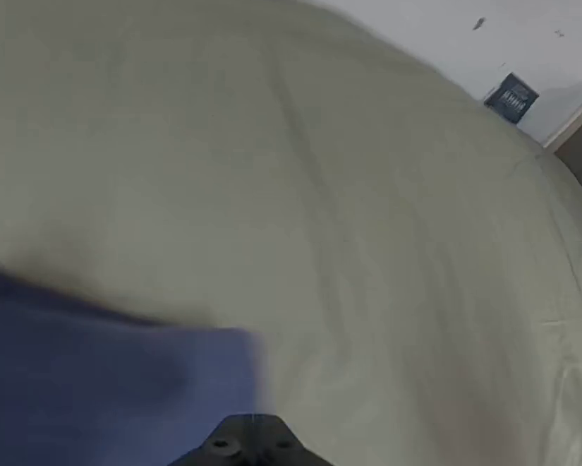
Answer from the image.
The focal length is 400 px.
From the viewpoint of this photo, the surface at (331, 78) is 603 mm away.
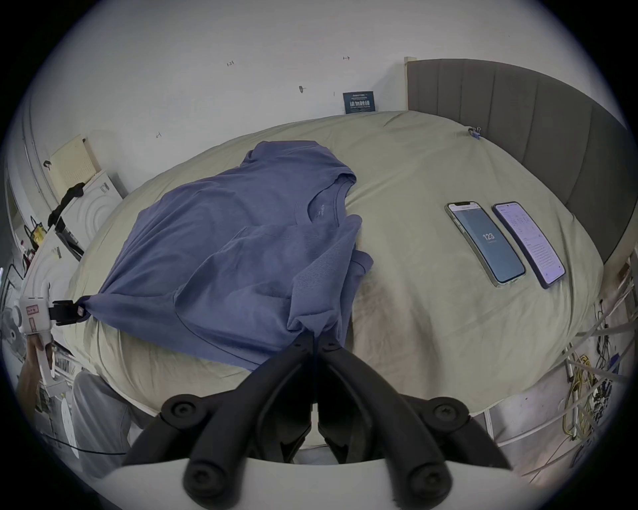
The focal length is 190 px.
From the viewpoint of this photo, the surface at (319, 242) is 213 mm away.
